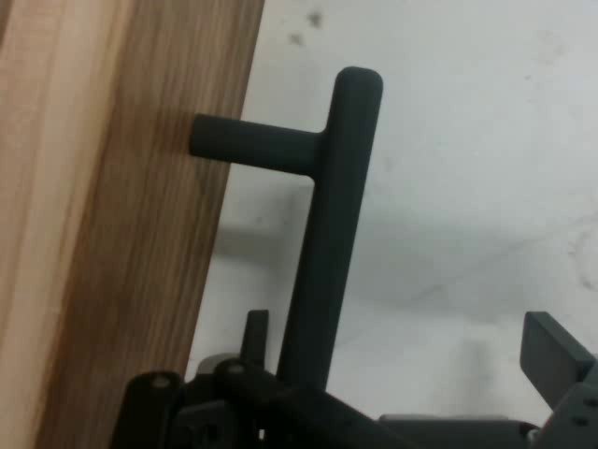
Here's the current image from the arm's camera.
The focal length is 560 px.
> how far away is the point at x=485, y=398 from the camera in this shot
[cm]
About 23 cm.
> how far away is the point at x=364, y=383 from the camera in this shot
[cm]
About 23 cm.
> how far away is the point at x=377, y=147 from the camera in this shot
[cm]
About 24 cm.
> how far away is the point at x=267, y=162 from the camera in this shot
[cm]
About 17 cm.
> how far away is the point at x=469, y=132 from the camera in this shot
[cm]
About 24 cm.
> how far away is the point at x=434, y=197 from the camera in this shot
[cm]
About 24 cm.
